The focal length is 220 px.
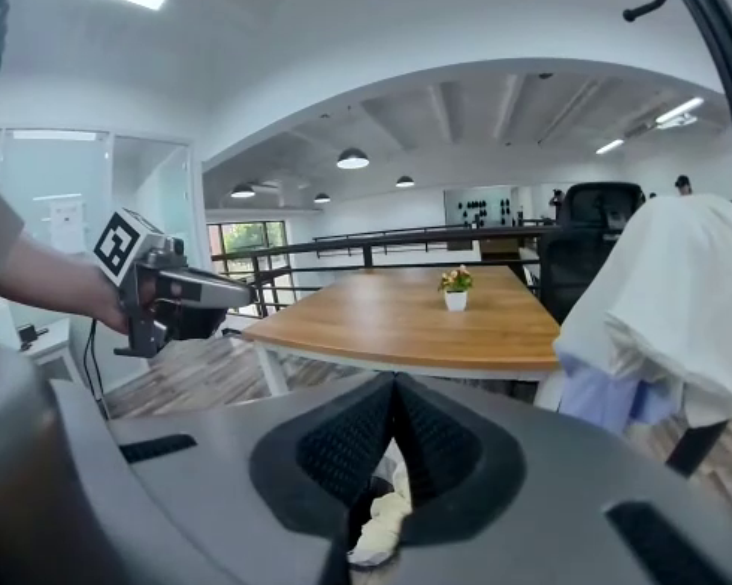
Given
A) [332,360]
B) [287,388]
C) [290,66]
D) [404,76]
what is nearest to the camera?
[332,360]

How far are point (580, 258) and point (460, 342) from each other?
0.55 metres

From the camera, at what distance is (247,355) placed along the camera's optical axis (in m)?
2.09

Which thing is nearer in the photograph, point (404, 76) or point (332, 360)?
point (332, 360)

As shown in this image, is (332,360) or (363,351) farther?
(332,360)

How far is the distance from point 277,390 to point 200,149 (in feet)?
9.44

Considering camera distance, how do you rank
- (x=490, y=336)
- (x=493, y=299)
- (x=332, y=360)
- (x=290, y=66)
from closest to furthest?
(x=490, y=336) → (x=332, y=360) → (x=493, y=299) → (x=290, y=66)

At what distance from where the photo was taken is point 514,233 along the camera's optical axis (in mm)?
1210

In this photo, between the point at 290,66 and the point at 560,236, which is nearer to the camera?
the point at 560,236

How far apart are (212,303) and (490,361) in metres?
0.51

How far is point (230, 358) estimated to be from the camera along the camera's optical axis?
2.04 meters

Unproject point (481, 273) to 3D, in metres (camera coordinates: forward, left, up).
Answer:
(1.093, -0.611, 0.091)

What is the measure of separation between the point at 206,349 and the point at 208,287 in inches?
103.25

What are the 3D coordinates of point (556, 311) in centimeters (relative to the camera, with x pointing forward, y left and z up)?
(73.9, -77.2, -9.7)

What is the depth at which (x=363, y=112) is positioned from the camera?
355.2 centimetres

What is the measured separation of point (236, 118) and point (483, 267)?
2.72 meters

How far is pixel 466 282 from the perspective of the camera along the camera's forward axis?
68.2cm

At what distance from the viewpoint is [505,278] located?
0.97 m

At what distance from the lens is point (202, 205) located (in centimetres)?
226.0

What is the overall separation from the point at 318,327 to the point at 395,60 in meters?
1.81

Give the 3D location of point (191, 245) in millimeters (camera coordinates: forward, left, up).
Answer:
(2291, 2036, 491)

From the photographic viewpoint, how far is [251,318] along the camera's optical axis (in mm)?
2710

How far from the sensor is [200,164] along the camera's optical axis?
213.5 centimetres
